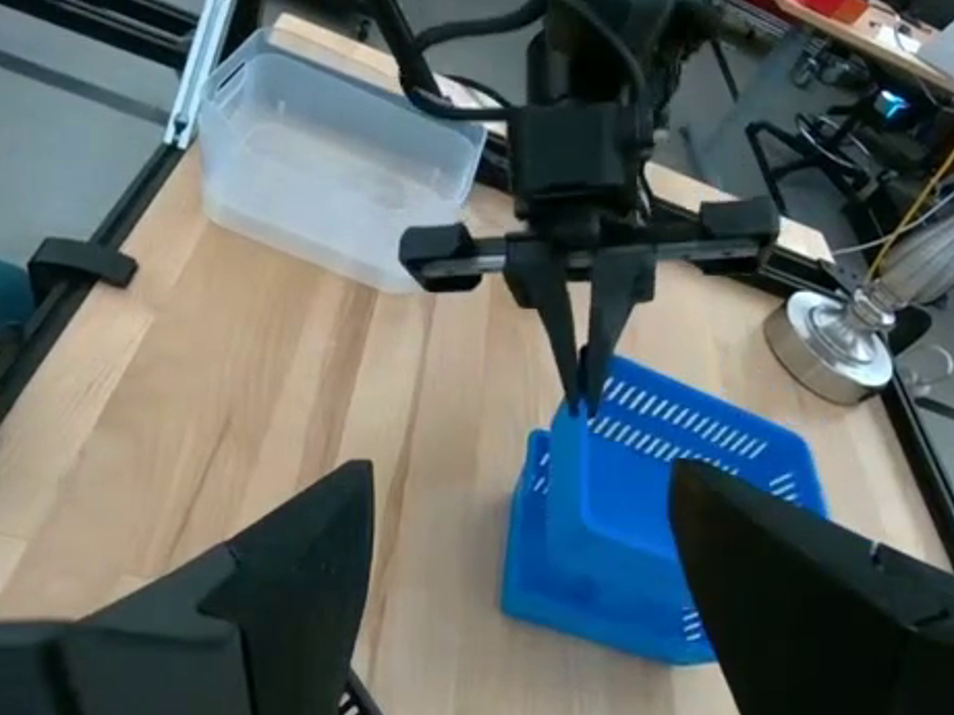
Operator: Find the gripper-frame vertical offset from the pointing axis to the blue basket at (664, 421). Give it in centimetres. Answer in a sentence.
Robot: The gripper's vertical error to the blue basket at (664, 421), expressed in its own frame, is 11.9 centimetres down.
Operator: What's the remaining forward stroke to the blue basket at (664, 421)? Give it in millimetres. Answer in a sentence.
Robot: Only counting the approach direction, the blue basket at (664, 421) is forward of the fingertip plane by 280 millimetres.
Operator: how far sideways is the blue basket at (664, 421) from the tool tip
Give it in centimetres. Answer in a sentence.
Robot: The TCP must translate sideways to align with the blue basket at (664, 421), by 11.7 centimetres to the right.
